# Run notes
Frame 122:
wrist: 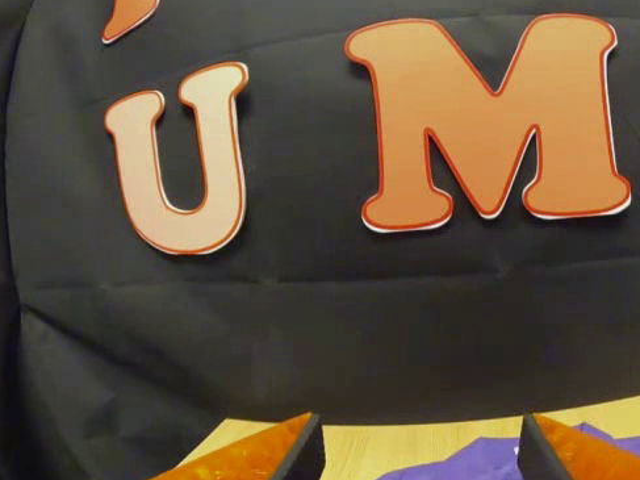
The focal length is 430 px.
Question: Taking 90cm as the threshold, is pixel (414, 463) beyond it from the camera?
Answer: no

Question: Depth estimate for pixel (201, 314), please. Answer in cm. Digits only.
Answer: 72.1

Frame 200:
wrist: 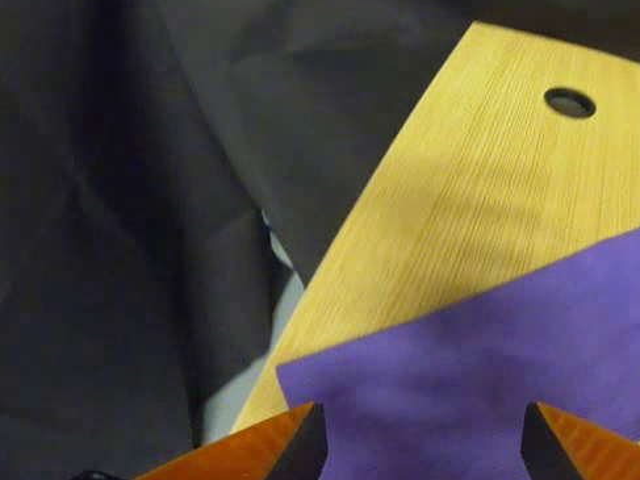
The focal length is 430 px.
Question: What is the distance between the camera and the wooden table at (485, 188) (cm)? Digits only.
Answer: 27.3

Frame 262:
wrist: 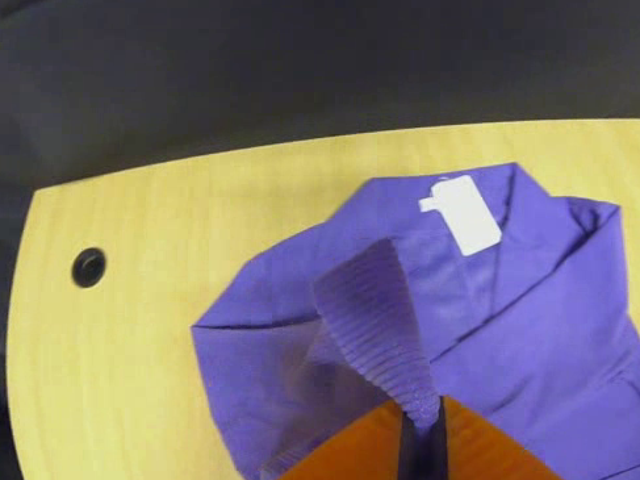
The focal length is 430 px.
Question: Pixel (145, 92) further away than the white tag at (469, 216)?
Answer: no

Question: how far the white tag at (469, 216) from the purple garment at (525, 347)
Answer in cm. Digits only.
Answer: 17.3

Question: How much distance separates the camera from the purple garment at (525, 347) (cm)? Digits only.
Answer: 35.3

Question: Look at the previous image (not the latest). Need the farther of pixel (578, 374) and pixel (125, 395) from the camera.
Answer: pixel (125, 395)

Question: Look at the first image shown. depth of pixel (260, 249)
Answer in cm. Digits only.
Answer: 64.8

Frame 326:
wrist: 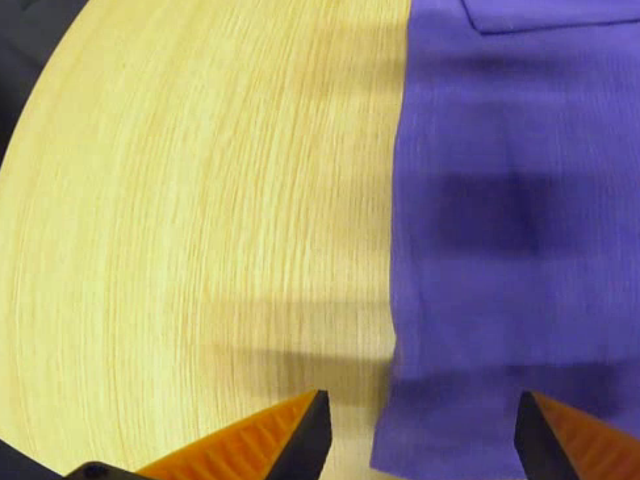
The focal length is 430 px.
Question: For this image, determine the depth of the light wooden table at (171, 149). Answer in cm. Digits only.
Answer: 23.9

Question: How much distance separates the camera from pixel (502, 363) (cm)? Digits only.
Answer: 15.4

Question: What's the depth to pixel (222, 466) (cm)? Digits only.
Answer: 9.9

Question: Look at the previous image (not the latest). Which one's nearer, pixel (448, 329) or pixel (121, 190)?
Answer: pixel (448, 329)

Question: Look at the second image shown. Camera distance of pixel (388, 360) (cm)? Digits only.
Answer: 21.5

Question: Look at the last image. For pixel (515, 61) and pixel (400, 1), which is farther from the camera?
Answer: pixel (400, 1)

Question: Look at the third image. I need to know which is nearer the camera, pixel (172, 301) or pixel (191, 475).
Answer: pixel (191, 475)

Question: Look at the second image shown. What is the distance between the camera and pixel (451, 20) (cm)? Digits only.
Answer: 46.4

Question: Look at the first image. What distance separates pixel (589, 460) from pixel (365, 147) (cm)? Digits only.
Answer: 52.0

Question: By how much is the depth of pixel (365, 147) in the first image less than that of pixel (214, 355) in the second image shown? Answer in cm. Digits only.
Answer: 20.2

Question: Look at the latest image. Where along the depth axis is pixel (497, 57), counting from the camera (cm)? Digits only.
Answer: 18.3

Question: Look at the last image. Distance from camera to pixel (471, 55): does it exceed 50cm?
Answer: no

